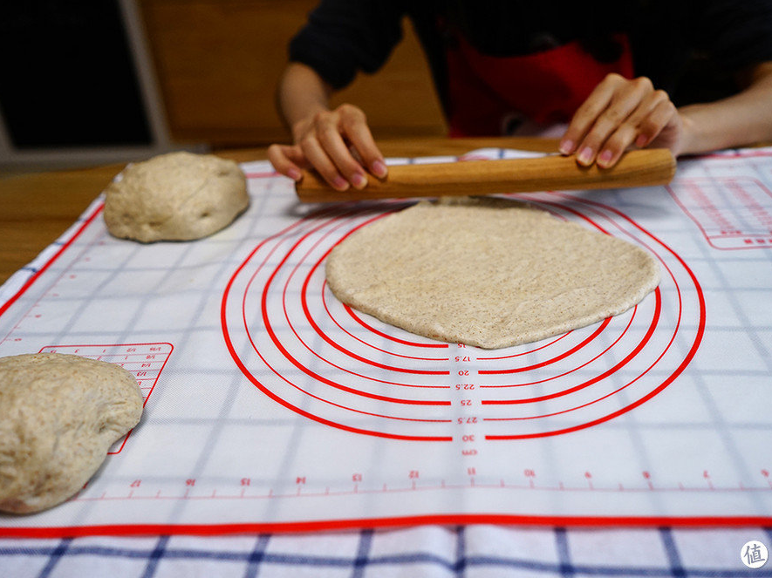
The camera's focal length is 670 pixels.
the wooden rolling pin further than 200 mm from cam -> Yep.
distance camera the whole wheat dough at column 488, row 271
Use millimetres. Number only. -> 473
the surface at column 491, row 401 or the surface at column 347, row 184 nearer to camera -> surface at column 491, row 401
